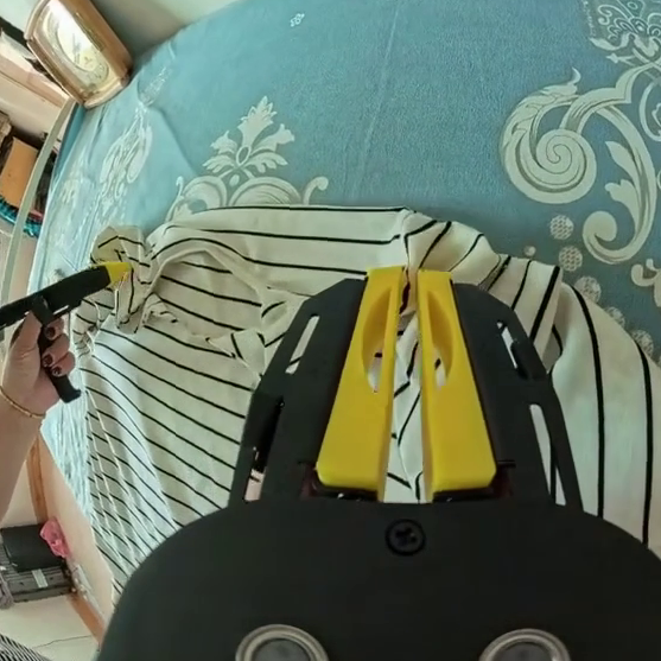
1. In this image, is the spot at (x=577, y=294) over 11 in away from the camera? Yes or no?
no
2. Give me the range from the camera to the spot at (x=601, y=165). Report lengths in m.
0.191 m
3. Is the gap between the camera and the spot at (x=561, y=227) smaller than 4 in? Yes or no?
no
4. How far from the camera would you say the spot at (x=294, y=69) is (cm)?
38.7 cm
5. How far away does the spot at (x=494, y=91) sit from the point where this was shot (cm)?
24.2 cm
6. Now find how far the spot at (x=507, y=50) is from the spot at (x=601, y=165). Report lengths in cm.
17.0 cm
